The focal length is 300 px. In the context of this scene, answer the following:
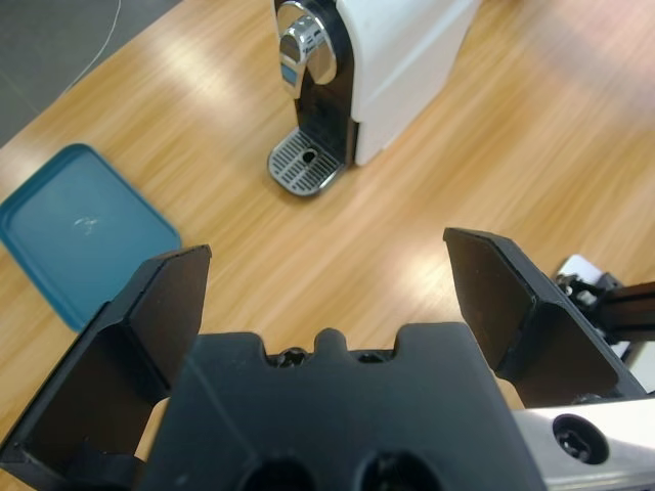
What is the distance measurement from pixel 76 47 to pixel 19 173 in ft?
5.320

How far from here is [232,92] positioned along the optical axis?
0.441 m

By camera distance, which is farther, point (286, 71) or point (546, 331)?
point (286, 71)

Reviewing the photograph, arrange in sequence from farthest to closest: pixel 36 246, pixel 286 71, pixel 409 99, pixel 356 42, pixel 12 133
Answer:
pixel 12 133 → pixel 36 246 → pixel 409 99 → pixel 286 71 → pixel 356 42

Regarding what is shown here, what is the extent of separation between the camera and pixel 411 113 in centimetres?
40.1

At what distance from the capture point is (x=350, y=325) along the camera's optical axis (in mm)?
368

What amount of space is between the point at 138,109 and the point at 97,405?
503mm

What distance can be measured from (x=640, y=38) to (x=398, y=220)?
52.0 cm

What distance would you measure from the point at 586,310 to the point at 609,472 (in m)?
0.367

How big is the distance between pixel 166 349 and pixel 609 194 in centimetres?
53.2

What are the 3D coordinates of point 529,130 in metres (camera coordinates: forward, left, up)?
(0.421, -0.273, 0.188)

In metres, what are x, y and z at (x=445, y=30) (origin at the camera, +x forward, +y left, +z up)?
(0.307, -0.114, 0.240)

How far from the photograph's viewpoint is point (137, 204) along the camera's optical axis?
0.404m

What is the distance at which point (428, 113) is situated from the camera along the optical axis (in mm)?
429

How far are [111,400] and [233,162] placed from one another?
0.394 m

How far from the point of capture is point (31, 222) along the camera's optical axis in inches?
15.77

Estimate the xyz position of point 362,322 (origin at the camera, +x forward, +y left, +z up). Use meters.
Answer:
(0.368, -0.035, -0.070)

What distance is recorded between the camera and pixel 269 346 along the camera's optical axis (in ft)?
1.195

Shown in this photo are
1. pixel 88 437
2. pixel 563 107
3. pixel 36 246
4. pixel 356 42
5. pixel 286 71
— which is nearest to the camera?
pixel 88 437

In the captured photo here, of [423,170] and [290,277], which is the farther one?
[423,170]

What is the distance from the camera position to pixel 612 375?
0.062 metres

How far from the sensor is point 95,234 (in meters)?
0.396

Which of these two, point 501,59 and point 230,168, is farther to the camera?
point 501,59
